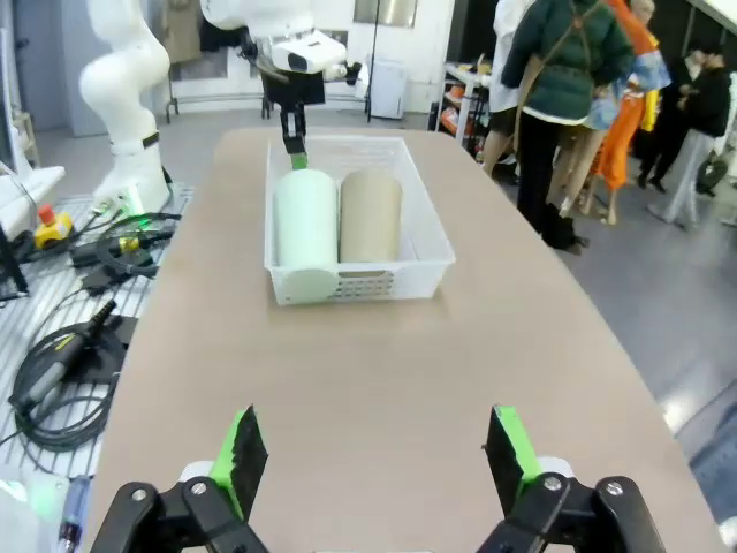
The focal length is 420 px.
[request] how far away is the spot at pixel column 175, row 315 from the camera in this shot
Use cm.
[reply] Approximately 45.7 centimetres.
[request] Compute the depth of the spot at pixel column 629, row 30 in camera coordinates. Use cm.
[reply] The camera is 145.9 centimetres from the spot at pixel column 629, row 30.
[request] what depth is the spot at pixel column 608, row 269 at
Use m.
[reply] The camera is 2.195 metres from the spot at pixel column 608, row 269.
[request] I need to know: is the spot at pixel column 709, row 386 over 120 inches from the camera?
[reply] no
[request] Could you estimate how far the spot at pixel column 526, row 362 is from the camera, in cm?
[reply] 44.9 centimetres from the camera.
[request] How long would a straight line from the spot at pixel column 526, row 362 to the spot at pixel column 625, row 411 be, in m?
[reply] Around 0.133 metres, point to point.
